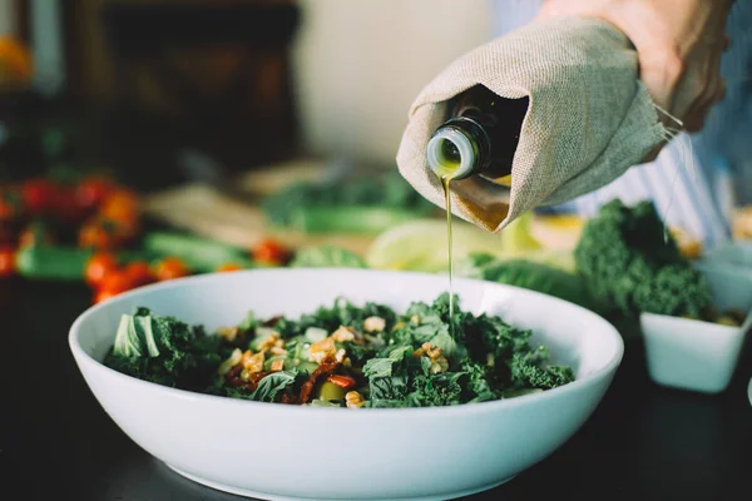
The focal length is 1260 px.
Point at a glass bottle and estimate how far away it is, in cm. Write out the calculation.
Location: (478, 137)
Endpoints: (440, 177), (522, 98)
Size in the image = √((522 − 440)² + (177 − 98)²) = 114 px
Real size ≈ 5.7 cm
Distance = focal length × real size ÷ size in the image = 1260 × 5.7 ÷ 114 = 63.0 cm
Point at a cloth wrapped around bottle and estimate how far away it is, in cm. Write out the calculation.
Location: (555, 123)
Endpoints: (405, 178), (638, 78)
Size in the image = √((638 − 405)² + (178 − 78)²) = 254 px
Real size ≈ 12.9 cm
Distance = focal length × real size ÷ size in the image = 1260 × 12.9 ÷ 254 = 64.0 cm
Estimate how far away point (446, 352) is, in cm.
63.2
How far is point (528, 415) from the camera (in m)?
0.552
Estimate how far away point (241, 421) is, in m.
0.543
